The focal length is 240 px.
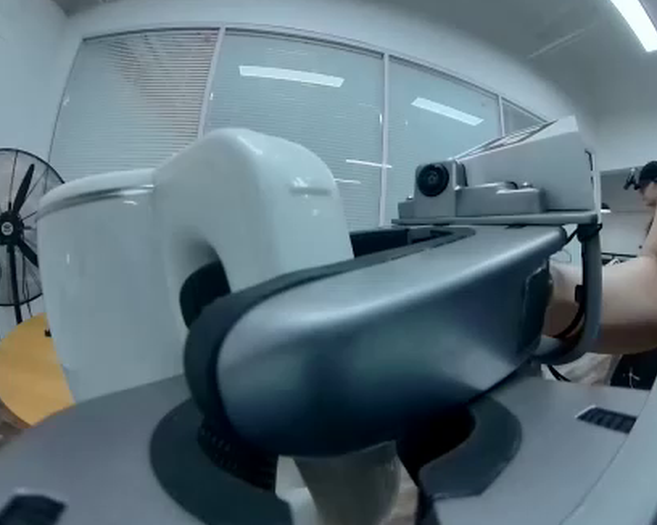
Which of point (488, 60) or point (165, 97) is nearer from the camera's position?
point (165, 97)

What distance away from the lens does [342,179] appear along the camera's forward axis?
1349mm

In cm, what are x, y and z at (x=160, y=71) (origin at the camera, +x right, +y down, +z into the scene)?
(-103.3, -113.0, 102.5)

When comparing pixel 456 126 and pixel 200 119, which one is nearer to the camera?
pixel 200 119

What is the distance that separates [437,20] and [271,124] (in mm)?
1677

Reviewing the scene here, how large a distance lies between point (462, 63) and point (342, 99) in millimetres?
1139

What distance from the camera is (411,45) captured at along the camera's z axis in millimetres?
1295

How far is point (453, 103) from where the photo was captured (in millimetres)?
1430

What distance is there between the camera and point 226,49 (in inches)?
42.81

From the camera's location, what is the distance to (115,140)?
1.04 metres

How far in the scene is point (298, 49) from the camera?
117.6 centimetres

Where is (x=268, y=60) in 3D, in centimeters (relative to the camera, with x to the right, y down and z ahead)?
(-37.2, -121.8, 115.5)

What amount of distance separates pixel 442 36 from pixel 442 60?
0.26 metres

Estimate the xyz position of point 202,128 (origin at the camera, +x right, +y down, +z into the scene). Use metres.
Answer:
(-0.715, -0.741, 1.142)

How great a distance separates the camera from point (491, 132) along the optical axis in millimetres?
1534

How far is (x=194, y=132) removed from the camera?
114.4 centimetres

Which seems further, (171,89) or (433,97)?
(433,97)

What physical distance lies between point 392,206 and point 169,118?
56.50 inches

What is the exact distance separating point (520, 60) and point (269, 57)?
2389mm

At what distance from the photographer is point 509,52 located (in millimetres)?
1466

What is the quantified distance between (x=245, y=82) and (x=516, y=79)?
91.99 inches
